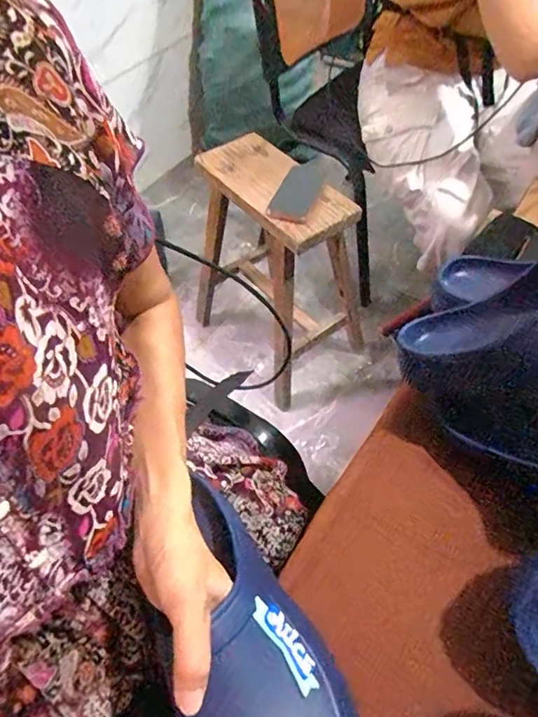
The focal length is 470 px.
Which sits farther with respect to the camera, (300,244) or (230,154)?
(230,154)

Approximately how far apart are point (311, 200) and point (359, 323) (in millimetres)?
484

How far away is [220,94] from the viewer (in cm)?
188.7

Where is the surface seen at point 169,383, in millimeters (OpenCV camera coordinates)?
(-84, 21, 397)

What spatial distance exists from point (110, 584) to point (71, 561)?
11.3cm

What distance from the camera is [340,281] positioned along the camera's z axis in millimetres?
1143

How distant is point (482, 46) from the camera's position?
982 mm

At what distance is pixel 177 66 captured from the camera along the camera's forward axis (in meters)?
1.877

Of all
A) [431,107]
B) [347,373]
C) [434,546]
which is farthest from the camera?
[347,373]

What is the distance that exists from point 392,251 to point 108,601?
1.537m

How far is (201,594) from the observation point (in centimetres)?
29.0

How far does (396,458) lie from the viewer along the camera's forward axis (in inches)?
17.86

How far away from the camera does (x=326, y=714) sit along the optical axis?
0.967 feet

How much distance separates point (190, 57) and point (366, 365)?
1.439 m

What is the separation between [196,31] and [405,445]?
76.06 inches

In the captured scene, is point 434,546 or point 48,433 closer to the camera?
point 48,433

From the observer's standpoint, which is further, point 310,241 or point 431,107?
point 431,107

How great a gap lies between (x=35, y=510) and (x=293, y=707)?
0.199 metres

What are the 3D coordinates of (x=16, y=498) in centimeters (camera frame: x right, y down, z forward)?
(-14.0, 7.8, 26.0)

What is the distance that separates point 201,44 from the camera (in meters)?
1.813

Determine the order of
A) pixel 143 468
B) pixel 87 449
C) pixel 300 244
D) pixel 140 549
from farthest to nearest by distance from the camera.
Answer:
pixel 300 244, pixel 143 468, pixel 140 549, pixel 87 449

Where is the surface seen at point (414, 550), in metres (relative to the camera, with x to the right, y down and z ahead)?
(0.129, 0.171, 0.417)

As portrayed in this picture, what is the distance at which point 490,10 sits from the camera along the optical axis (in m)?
0.838
